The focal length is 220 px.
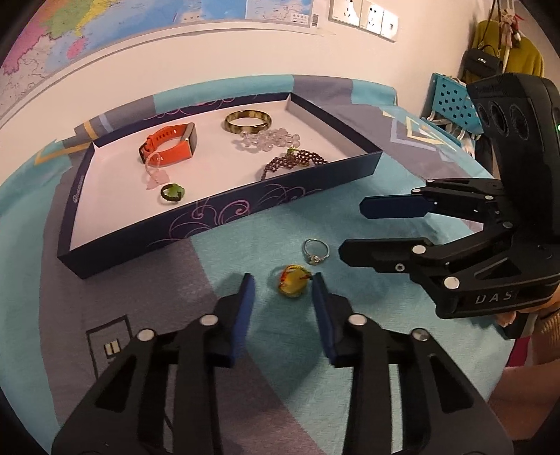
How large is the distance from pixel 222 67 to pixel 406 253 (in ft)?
1.21

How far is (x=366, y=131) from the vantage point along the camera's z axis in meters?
0.29

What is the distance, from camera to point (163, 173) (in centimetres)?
17.3

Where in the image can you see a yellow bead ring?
(292, 281)

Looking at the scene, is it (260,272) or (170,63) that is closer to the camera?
(260,272)

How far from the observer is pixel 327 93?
0.40 meters

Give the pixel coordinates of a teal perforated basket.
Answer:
(451, 102)

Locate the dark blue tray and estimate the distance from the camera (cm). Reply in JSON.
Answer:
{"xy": [224, 218], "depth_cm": 15.0}

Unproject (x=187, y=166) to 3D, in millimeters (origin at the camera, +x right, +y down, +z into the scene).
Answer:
(-93, -58, 193)

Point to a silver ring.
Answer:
(315, 250)

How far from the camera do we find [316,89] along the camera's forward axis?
0.38 metres

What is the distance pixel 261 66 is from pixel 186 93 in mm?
146

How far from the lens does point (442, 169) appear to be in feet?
0.83

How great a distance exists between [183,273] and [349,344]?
0.353ft

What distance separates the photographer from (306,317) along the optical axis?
4.62 inches

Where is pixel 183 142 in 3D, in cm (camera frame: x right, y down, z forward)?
(-9.5, -8.0, 18.2)

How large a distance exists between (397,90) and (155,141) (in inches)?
27.18

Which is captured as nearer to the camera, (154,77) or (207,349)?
(207,349)

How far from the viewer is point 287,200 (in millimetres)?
173

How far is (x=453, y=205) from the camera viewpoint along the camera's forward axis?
119 millimetres

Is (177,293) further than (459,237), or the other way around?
(459,237)

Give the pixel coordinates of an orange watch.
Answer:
[172,144]
